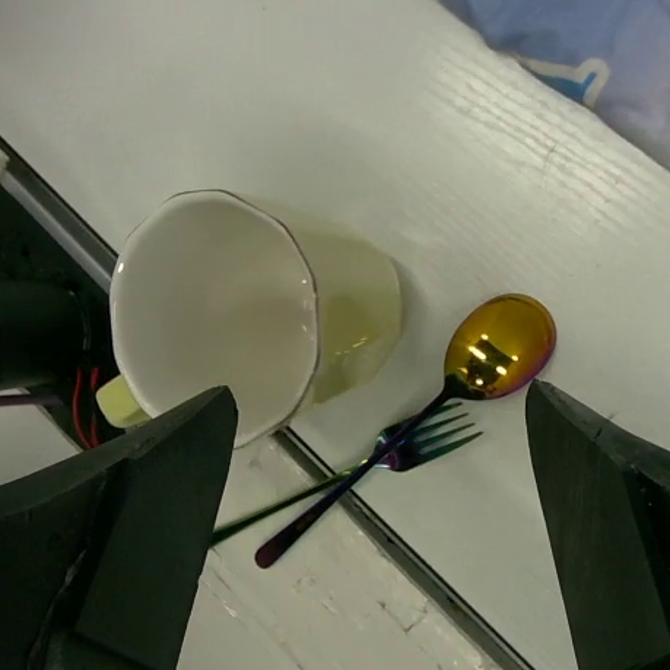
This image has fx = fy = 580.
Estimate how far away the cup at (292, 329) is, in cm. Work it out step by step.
True span ≈ 12.1 cm
Edge pixels: (110, 297), (393, 347)
Span in pixels = √((393 − 110)² + (347 − 297)²) = 287 px
Depth = focal length × true span / span in pixels = 580 × 12.1 / 287 = 24.5 cm
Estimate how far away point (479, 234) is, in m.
0.265
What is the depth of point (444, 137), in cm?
26.7
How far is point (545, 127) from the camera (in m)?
0.252
